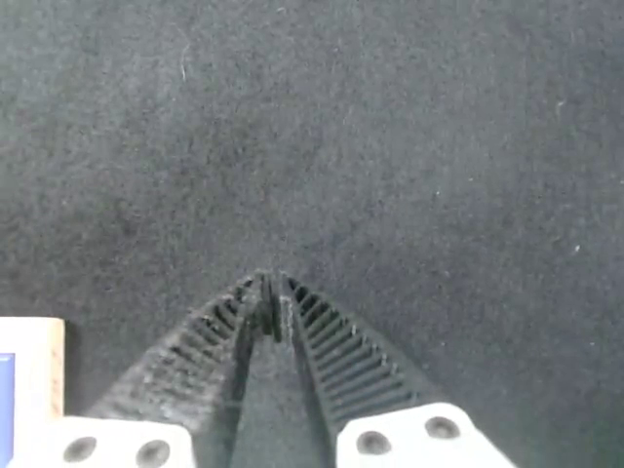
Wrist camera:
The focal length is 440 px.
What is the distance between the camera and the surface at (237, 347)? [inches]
roughly 3.9 in
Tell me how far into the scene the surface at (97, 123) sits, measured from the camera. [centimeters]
roughly 14.5 cm
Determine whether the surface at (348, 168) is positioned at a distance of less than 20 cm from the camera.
yep
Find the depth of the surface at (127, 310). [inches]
roughly 5.6 in
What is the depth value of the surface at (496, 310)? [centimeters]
roughly 14.2 cm
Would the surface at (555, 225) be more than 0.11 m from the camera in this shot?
yep
